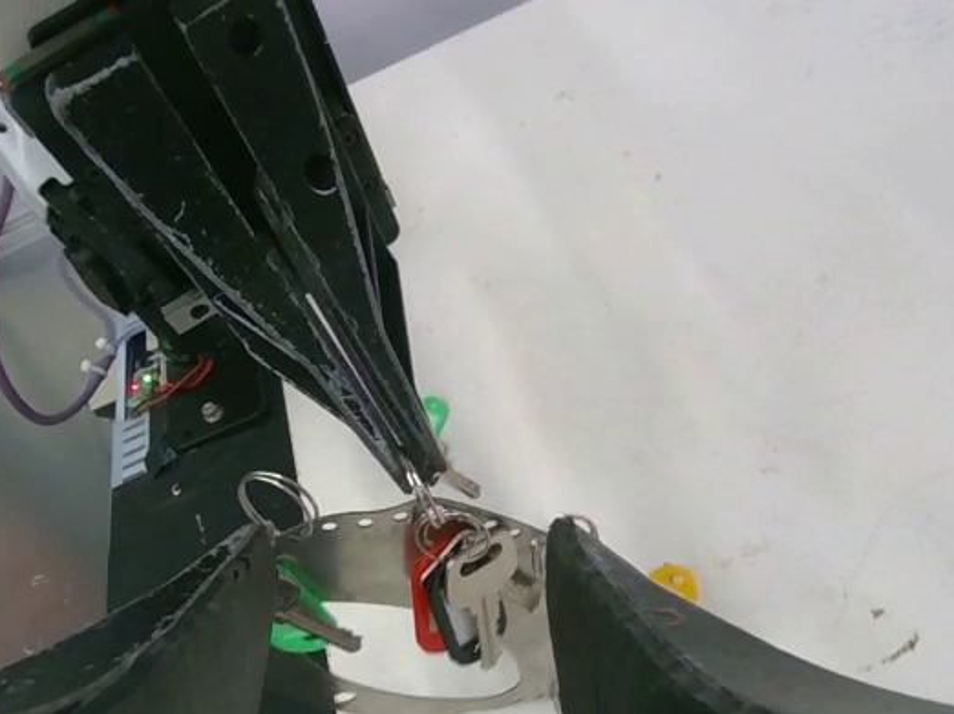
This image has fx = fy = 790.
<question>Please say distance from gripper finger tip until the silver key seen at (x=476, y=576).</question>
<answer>73 mm</answer>
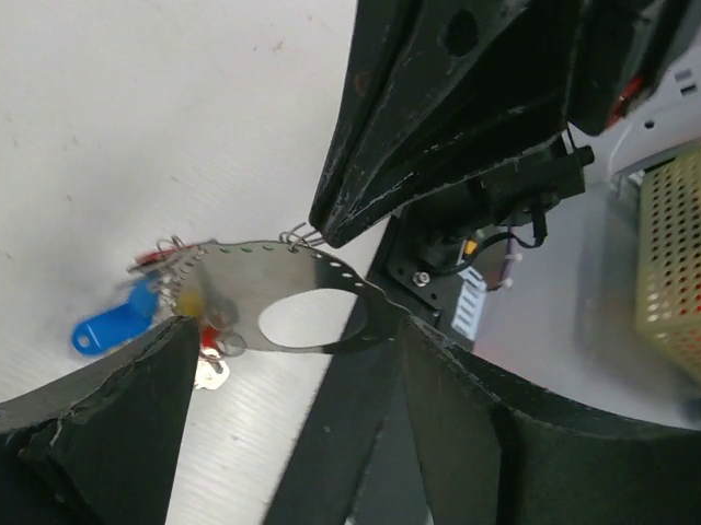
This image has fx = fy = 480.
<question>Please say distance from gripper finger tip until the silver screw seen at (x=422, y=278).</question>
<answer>286 mm</answer>
